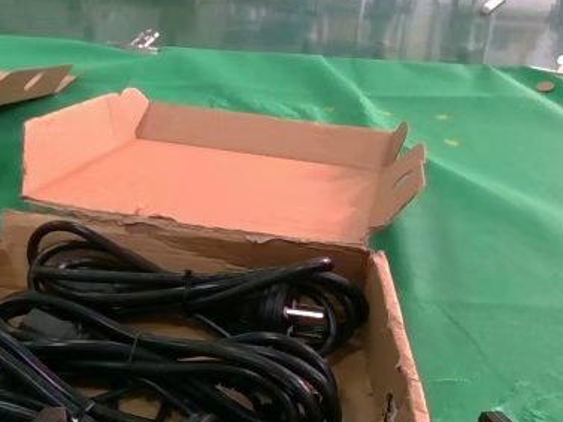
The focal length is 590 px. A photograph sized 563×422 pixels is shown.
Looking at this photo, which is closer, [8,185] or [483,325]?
[483,325]

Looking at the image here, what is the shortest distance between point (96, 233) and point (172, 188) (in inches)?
4.24

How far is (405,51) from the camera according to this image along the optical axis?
8.795ft

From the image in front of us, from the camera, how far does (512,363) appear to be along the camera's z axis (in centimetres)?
33.0

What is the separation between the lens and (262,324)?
1.042 ft

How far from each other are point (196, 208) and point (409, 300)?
0.530 ft

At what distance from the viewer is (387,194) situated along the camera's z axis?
1.356ft

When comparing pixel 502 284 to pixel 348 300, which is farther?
pixel 502 284

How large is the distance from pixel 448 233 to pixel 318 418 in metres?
0.202

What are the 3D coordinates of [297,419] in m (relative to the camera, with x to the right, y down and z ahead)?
(0.007, 0.094, 0.269)

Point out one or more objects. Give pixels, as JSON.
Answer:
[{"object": "cords", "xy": [178, 348]}]

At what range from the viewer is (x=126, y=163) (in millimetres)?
477

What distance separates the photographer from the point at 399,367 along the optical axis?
0.897 ft

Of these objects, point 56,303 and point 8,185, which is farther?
point 8,185

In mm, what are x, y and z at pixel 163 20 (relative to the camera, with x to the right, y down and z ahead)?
(-614, -996, 2979)

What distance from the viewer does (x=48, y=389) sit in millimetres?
260

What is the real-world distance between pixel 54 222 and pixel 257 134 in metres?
0.213

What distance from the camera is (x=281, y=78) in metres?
0.655
